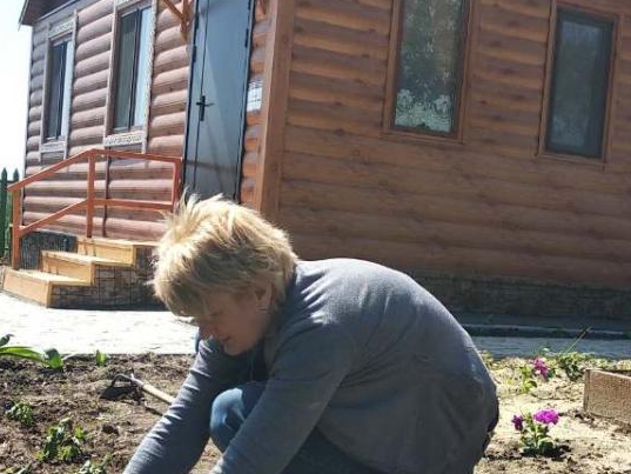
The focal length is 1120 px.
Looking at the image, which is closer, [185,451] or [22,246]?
[185,451]

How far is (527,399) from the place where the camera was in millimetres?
5671

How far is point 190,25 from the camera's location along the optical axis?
1153 centimetres

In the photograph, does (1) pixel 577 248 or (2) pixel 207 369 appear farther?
(1) pixel 577 248

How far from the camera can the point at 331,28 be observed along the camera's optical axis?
9.62m

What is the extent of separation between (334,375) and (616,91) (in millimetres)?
9115

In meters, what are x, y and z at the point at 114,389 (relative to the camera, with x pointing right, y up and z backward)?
(-0.93, -0.71, -5.25)

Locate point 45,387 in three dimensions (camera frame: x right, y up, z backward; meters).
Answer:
(-1.29, -0.72, -5.42)

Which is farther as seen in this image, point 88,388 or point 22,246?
point 22,246

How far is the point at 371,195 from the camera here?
32.4 feet

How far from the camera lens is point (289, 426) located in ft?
8.43

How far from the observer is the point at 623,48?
1107cm

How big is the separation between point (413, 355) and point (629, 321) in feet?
28.7

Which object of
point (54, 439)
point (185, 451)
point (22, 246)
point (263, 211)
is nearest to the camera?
point (185, 451)

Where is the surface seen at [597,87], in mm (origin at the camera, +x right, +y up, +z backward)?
(2823, 1494, -11117)

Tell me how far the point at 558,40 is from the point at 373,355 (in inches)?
336

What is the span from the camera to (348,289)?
2.77 metres

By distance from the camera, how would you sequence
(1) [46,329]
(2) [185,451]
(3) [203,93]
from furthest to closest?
(3) [203,93] > (1) [46,329] > (2) [185,451]

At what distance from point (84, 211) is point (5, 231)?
4240mm

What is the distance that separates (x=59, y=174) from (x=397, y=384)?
44.7 feet

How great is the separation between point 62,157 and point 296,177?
713cm

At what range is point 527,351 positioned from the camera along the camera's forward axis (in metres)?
7.95

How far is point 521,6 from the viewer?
1046 centimetres
